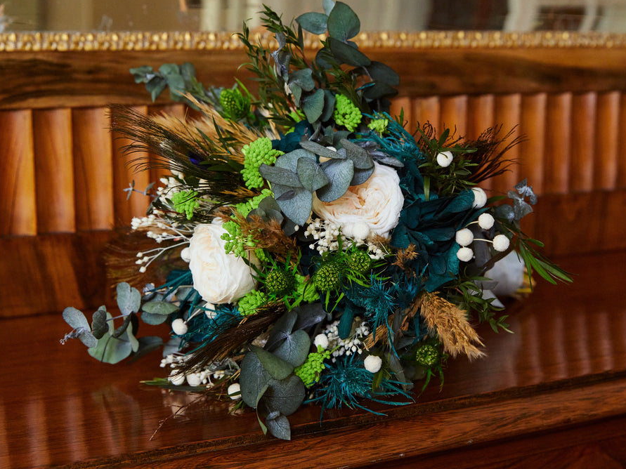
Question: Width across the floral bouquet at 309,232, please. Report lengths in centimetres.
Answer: My estimate is 29.2 centimetres.

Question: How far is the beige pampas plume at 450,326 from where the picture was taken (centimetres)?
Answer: Looks like 64.6 centimetres.

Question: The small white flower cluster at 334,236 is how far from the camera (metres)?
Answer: 0.668 metres.

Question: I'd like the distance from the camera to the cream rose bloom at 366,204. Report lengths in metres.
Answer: Looks like 0.660 metres.

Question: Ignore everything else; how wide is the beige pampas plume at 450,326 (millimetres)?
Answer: Close to 23 millimetres.

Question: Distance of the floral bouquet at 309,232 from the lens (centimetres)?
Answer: Roughly 66.4 centimetres.

